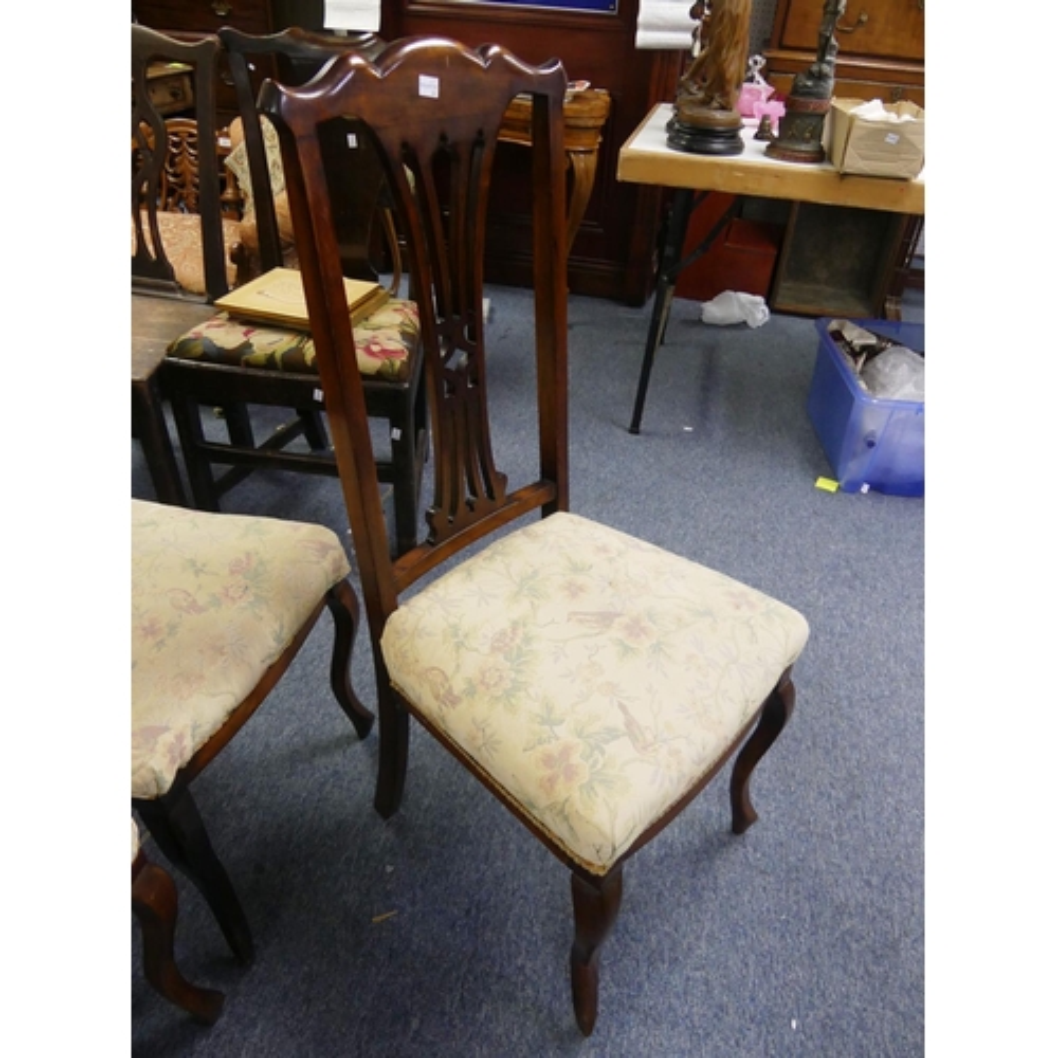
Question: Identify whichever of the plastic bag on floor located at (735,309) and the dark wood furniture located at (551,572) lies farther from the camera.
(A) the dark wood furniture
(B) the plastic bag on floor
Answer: B

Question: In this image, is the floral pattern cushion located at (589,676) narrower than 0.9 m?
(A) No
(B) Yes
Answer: B

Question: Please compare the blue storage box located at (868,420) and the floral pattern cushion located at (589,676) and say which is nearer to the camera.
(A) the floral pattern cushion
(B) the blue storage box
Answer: A

